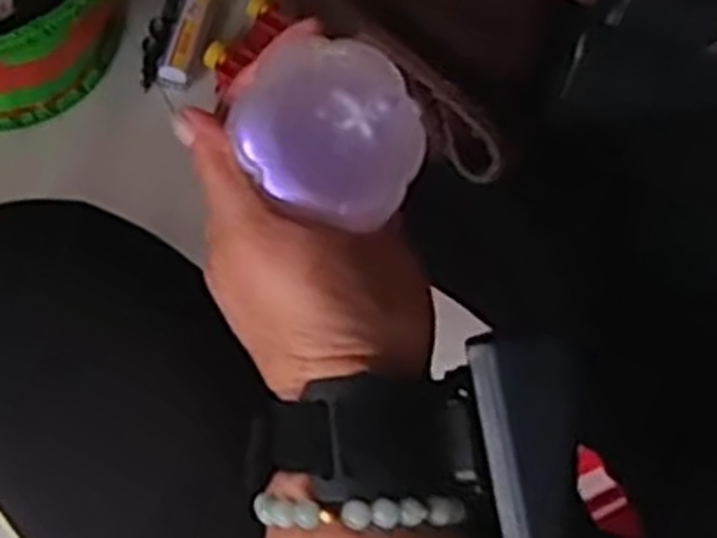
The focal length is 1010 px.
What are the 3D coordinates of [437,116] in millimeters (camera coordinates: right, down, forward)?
(25, -51, 343)

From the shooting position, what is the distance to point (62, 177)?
87.8 centimetres

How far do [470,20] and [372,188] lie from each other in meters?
0.068

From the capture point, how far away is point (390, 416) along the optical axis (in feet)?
1.049

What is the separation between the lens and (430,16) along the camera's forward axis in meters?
0.346

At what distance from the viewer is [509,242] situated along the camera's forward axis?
0.448m

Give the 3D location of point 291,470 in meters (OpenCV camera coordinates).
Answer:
(-0.022, 0.060, 0.315)

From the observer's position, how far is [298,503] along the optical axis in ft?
1.014

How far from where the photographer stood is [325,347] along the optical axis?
1.029 feet

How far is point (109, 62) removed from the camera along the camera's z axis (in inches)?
34.41

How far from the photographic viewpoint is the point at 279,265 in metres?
0.311

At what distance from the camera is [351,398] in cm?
31.5

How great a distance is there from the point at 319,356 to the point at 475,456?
5.7 centimetres

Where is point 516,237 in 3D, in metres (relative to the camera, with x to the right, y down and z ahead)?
(0.064, -0.015, 0.447)
